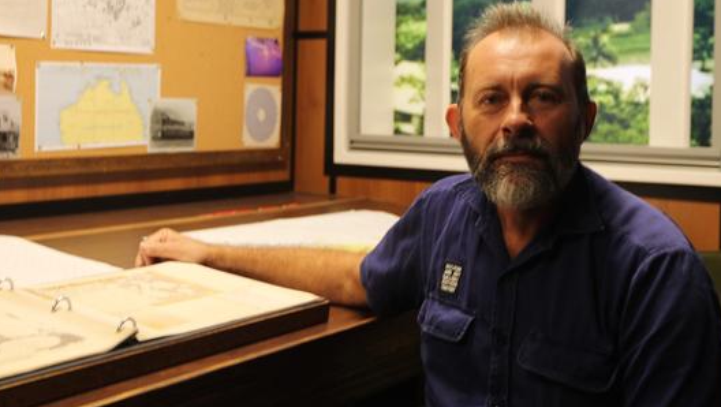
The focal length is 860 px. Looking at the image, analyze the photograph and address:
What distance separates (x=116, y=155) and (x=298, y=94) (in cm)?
76

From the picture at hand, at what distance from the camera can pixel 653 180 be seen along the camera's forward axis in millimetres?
2160

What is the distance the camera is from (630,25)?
2.43 m

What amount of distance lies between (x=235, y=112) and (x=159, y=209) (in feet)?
1.38

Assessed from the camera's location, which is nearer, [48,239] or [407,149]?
[48,239]

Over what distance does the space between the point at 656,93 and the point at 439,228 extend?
1.19 m

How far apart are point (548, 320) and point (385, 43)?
67.6 inches

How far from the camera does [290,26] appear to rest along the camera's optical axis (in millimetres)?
2685

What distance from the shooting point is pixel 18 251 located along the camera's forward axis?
60.8 inches

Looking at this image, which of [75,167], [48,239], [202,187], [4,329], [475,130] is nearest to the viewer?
[4,329]

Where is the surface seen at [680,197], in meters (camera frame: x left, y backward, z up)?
(-0.78, -2.14, 0.02)

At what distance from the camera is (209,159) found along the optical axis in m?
2.43

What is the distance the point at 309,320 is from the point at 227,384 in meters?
0.22

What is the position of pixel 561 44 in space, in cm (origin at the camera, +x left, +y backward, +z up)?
(-28, -122, 22)

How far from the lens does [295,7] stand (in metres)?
2.70

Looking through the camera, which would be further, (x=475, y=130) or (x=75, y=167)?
(x=75, y=167)

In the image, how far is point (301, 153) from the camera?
2764 mm

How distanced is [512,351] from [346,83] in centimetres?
159

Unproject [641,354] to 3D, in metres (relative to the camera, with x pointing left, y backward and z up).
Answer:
(-0.34, -1.07, -0.18)

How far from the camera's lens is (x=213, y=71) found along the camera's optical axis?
7.93ft

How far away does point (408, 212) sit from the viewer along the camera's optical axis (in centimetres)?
144

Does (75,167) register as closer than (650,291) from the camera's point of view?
No

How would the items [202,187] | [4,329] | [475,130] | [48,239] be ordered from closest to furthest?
[4,329] → [475,130] → [48,239] → [202,187]
